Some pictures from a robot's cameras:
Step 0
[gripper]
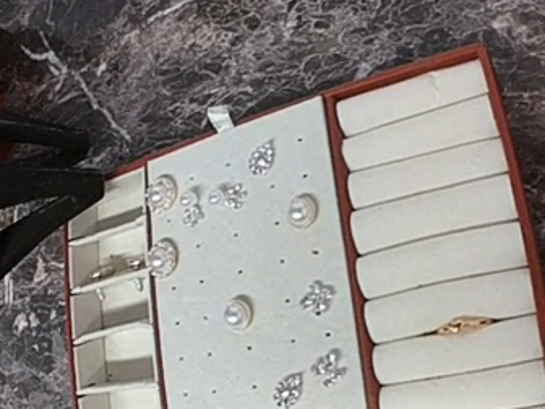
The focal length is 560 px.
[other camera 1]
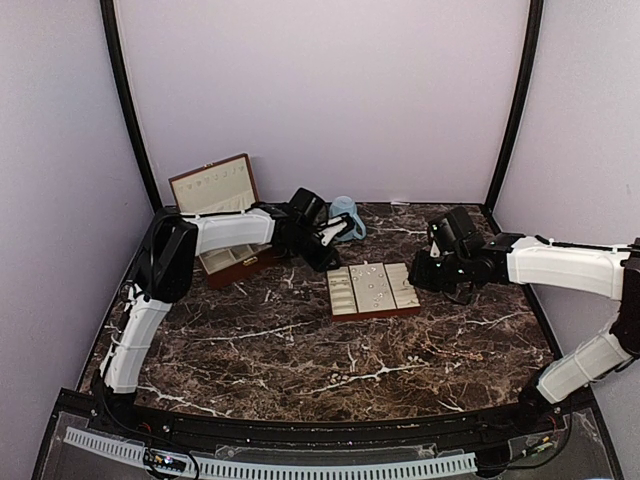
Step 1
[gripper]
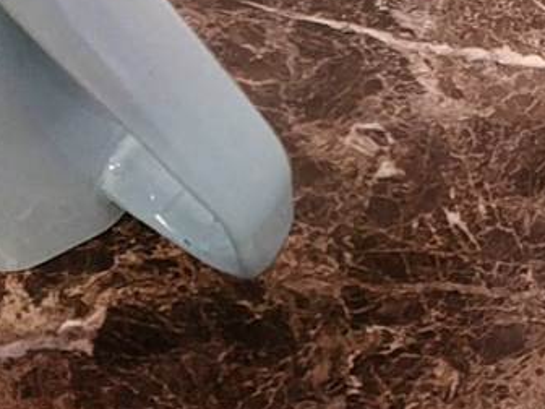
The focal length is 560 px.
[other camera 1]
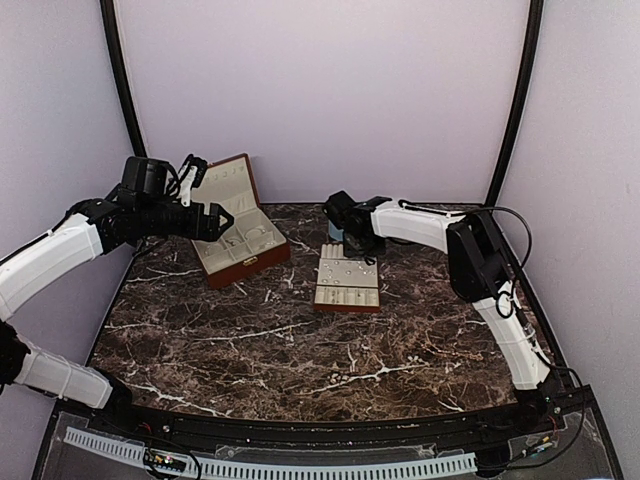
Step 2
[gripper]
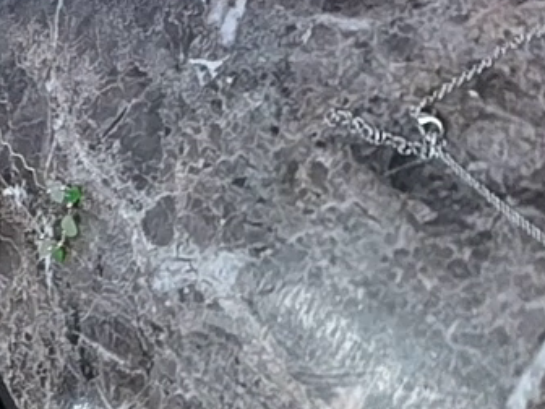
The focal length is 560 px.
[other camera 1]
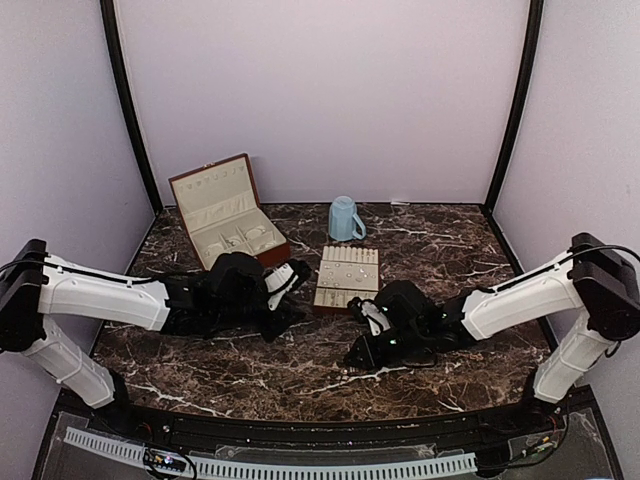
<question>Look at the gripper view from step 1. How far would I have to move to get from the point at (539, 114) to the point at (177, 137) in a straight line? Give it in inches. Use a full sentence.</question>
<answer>Taking depth into account, the point at (539, 114) and the point at (177, 137) are 4.8 in apart.</answer>
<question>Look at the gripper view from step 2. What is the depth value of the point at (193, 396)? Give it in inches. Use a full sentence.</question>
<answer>The distance between the lens and the point at (193, 396) is 6.1 in.</answer>
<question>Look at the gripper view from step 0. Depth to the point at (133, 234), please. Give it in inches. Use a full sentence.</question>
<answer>The range from the camera to the point at (133, 234) is 9.9 in.</answer>
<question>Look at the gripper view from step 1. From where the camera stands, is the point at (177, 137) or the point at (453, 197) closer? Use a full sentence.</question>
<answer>Between the point at (177, 137) and the point at (453, 197), the lens is nearest to the point at (177, 137).</answer>
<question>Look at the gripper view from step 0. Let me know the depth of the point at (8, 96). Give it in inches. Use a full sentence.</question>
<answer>From where the picture was taken, the point at (8, 96) is about 14.9 in away.</answer>
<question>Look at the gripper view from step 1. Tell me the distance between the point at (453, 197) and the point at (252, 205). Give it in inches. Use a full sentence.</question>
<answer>The direct distance between the point at (453, 197) and the point at (252, 205) works out to 3.0 in.</answer>
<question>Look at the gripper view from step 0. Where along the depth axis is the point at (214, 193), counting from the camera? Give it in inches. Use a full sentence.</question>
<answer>The estimated depth of the point at (214, 193) from the camera is 8.5 in.</answer>
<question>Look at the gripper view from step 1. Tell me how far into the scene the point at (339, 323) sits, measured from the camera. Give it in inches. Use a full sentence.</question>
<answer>The depth of the point at (339, 323) is 4.9 in.</answer>
